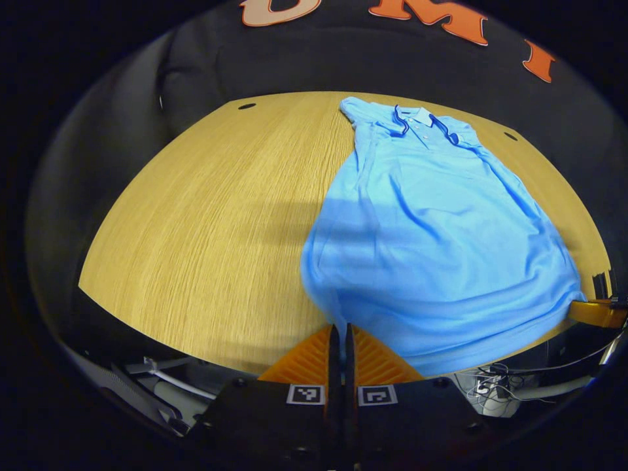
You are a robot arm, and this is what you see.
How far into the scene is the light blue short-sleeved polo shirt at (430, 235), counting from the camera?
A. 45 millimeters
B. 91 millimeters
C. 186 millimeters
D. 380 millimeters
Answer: C.
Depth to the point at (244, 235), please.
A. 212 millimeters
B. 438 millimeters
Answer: A.
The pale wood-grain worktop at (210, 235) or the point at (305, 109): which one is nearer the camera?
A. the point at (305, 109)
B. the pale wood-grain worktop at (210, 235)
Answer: B.
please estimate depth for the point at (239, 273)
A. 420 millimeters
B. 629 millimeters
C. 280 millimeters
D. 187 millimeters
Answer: D.
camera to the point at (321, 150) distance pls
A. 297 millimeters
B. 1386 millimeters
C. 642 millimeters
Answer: A.
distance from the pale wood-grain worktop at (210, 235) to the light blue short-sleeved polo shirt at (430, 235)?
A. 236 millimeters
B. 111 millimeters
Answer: A.
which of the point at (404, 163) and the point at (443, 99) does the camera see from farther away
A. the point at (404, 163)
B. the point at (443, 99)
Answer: B.
